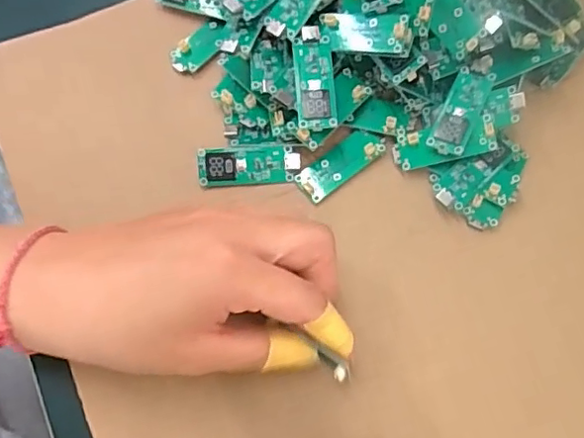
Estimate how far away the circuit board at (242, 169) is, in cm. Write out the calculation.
Edge pixels: (197, 169), (301, 163)
True span ≈ 5.4 cm
Span in the image = sqrt((301 - 197)^2 + (169 - 163)^2) = 104 px
Focal length ≈ 550 px
Depth = focal length * true span / span in the image = 550 * 5.4 / 104 = 28.6 cm
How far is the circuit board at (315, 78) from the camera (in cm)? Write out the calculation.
Edge pixels: (309, 26), (318, 131)
True span ≈ 5.2 cm
Span in the image = sqrt((318 - 309)^2 + (131 - 26)^2) = 105 px
Depth = focal length * true span / span in the image = 550 * 5.2 / 105 = 27.2 cm
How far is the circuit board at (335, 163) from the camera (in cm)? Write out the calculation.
Edge pixels: (303, 192), (377, 135)
True span ≈ 4.9 cm
Span in the image = sqrt((377 - 303)^2 + (192 - 135)^2) = 93 px
Depth = focal length * true span / span in the image = 550 * 4.9 / 93 = 29.0 cm
